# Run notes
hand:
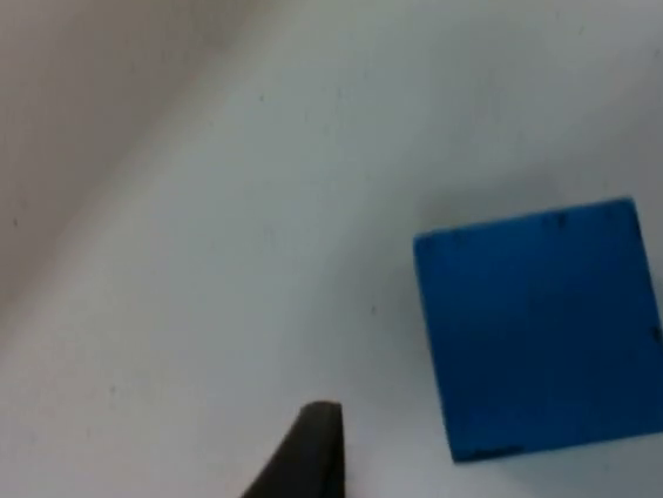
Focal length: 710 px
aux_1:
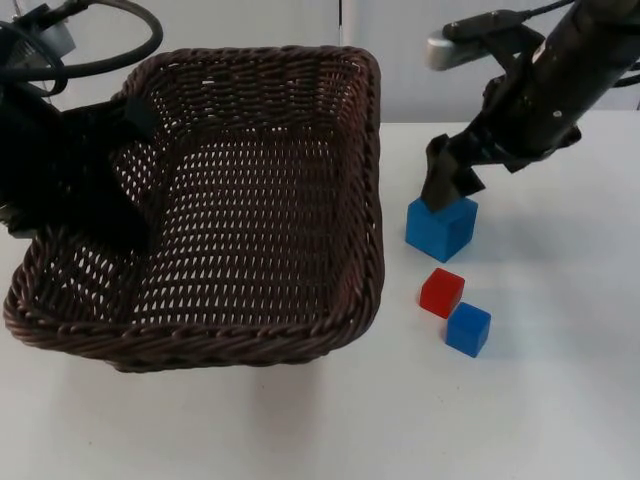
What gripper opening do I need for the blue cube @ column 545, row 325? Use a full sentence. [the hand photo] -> The estimated width of the blue cube @ column 545, row 325 is 2.0 inches.
